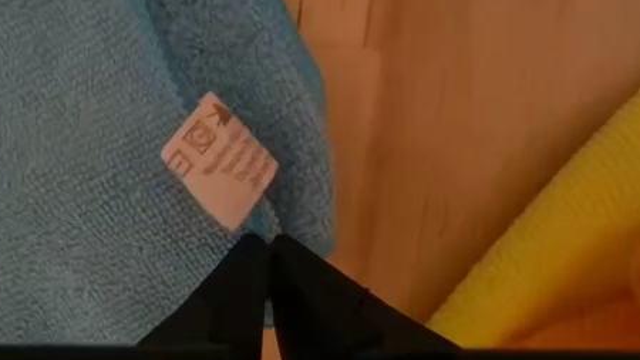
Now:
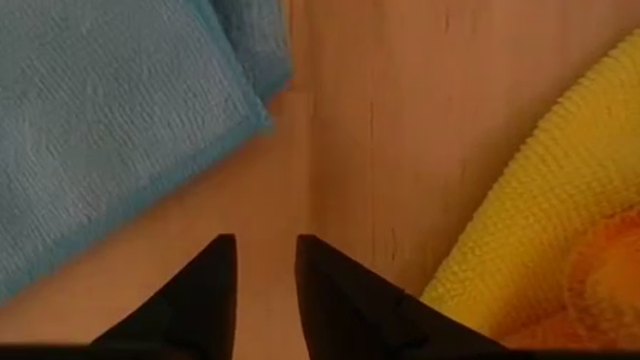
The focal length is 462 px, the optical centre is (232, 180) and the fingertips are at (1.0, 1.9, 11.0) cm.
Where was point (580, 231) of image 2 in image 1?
out of view
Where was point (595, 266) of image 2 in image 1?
out of view
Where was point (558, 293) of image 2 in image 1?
[624, 283]
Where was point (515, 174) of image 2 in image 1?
[585, 161]
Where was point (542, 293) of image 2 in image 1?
[603, 284]
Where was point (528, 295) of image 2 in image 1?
[585, 285]
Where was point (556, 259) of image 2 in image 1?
[624, 248]
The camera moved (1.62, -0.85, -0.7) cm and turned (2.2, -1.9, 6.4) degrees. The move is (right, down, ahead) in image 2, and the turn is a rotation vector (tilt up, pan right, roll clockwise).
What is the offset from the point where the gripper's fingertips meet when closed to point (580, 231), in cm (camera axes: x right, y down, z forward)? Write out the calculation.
Match in image 1: out of view, so can't triangulate
Depth ≈ 10.2 cm
Right of the camera = (x - centre x) · depth / focal length = (580 - 232) · 10.2 / 462 = 7.7 cm
Down from the camera = (y - centre y) · depth / focal length = (231 - 180) · 10.2 / 462 = 1.1 cm
Offset = (right, down, depth) - fingertips = (7.7, 1.1, 10.2) - (1.0, 1.9, 11.0) = (6.7, -0.8, -0.8) cm
Between the fingers? no
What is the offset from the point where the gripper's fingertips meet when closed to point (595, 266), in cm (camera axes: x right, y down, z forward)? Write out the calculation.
Match in image 1: out of view, so can't triangulate
Depth ≈ 9.6 cm
Right of the camera = (x - centre x) · depth / focal length = (595 - 232) · 9.6 / 462 = 7.5 cm
Down from the camera = (y - centre y) · depth / focal length = (266 - 180) · 9.6 / 462 = 1.8 cm
Offset = (right, down, depth) - fingertips = (7.5, 1.8, 9.6) - (1.0, 1.9, 11.0) = (6.5, -0.1, -1.4) cm
Between the fingers? no
